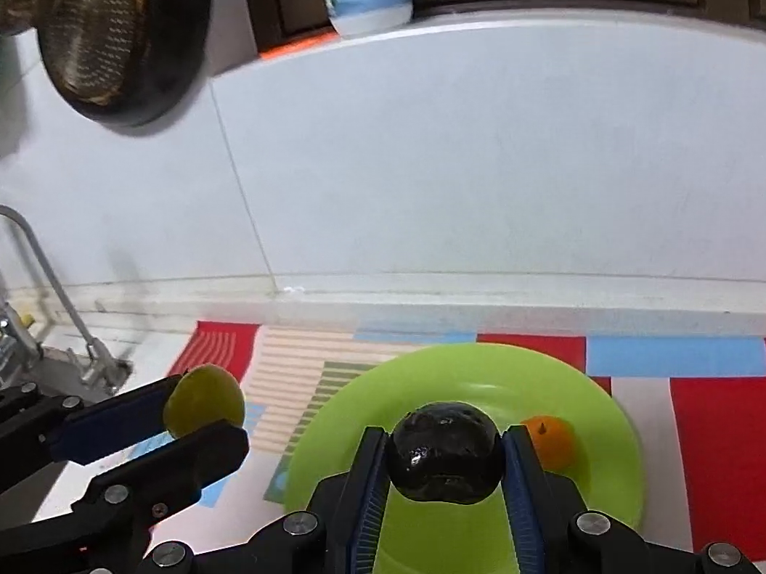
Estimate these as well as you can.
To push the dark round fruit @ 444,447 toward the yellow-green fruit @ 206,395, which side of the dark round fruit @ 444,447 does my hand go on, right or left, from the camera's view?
right

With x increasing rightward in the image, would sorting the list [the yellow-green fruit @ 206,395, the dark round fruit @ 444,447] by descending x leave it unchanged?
no

